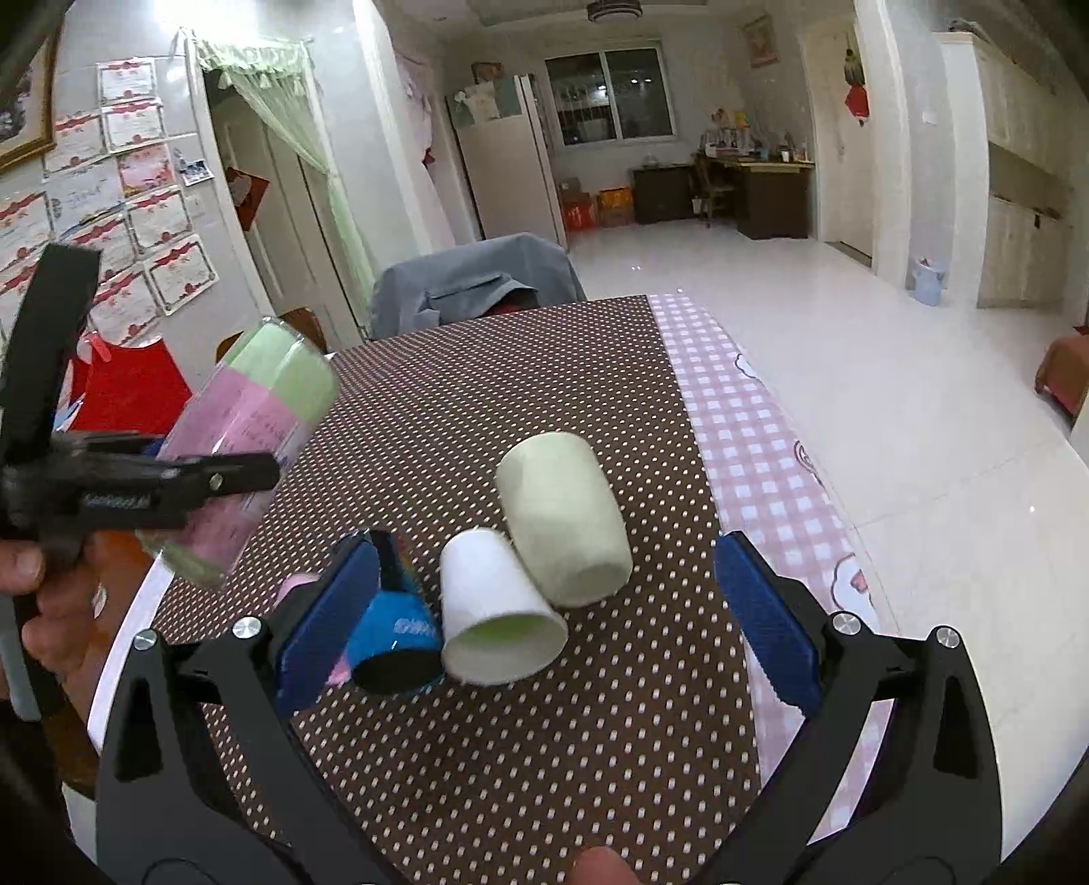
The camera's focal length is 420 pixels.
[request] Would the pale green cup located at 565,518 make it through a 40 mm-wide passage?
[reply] No.
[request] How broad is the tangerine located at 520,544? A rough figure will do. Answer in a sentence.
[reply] I don't see any tangerine in this image.
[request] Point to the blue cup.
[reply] 395,634
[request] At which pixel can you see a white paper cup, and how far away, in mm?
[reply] 494,606, 207 mm
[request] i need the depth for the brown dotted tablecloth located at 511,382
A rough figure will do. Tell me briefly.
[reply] Maybe 522 mm.
